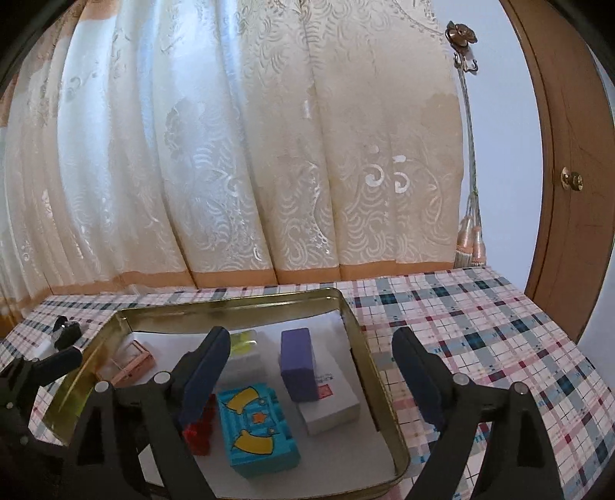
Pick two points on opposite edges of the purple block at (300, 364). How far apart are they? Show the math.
Real size ≈ 2.0 cm
Edges: (280, 368), (314, 363)
Size in the image = √((314 − 280)² + (368 − 363)²) = 34 px
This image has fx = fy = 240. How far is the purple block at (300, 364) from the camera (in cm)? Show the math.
Depth = focal length × real size ÷ size in the image = 240 × 2.0 ÷ 34 = 14.1 cm
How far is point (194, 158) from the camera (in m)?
0.273
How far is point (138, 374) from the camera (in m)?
0.182
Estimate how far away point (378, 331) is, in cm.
25.4
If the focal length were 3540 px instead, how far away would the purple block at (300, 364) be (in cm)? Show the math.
Depth = focal length × real size ÷ size in the image = 3540 × 2.0 ÷ 34 = 208.2 cm
